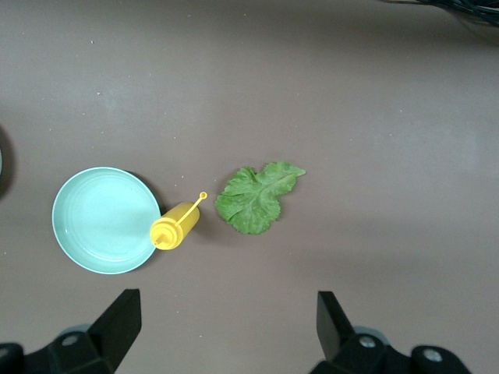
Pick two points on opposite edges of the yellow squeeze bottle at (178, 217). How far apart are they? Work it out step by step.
Actual span: about 4.4 cm
Edges: (172, 208), (189, 231)
Span in the image = sqrt((189 - 172)^2 + (231 - 208)^2) = 29 px
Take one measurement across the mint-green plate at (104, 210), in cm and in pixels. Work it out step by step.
Actual span: about 19.7 cm
Edges: (96, 272), (113, 168)
Span in the image = sqrt((113 - 96)^2 + (272 - 168)^2) = 105 px
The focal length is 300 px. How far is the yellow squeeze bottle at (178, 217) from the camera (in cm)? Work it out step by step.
Depth = focal length * actual span / span in the image = 300 * 4.4 / 29 = 45.5 cm
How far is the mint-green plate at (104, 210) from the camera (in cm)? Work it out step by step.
Depth = focal length * actual span / span in the image = 300 * 19.7 / 105 = 56.3 cm
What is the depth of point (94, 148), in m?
0.55
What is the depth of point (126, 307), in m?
0.13
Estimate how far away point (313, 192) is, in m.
0.56
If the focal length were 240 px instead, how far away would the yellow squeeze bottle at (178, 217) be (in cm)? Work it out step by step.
Depth = focal length * actual span / span in the image = 240 * 4.4 / 29 = 36.4 cm
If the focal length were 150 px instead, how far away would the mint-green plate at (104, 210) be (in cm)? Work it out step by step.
Depth = focal length * actual span / span in the image = 150 * 19.7 / 105 = 28.1 cm
